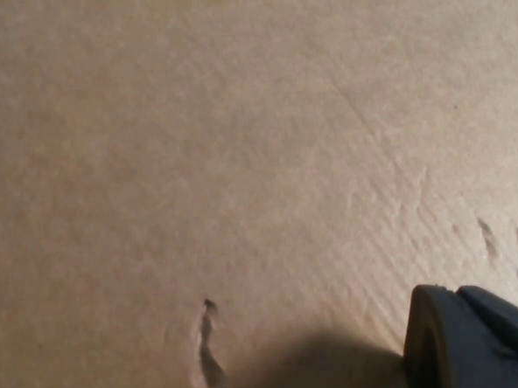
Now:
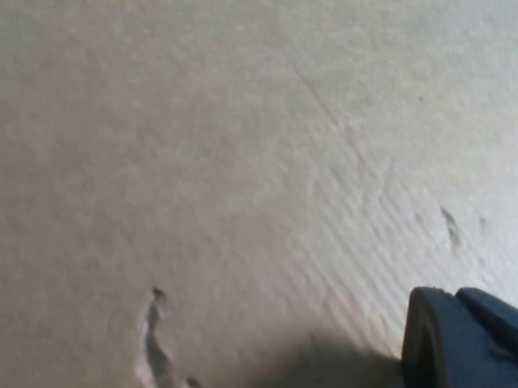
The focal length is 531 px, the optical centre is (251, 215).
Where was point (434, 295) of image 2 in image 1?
on the gripper
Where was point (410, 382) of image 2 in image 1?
on the gripper
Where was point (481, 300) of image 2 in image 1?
on the gripper
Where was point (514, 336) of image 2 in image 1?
on the gripper
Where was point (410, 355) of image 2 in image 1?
on the gripper
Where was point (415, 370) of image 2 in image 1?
on the gripper
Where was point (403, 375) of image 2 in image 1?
on the gripper
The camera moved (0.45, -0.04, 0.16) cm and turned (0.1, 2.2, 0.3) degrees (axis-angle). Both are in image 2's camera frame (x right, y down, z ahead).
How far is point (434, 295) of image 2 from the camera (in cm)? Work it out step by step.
Match in image 1: it moves with the camera, so can't triangulate
Depth ≈ 11.2 cm
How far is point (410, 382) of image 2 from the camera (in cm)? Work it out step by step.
Match in image 1: it moves with the camera, so can't triangulate
Depth ≈ 11.3 cm
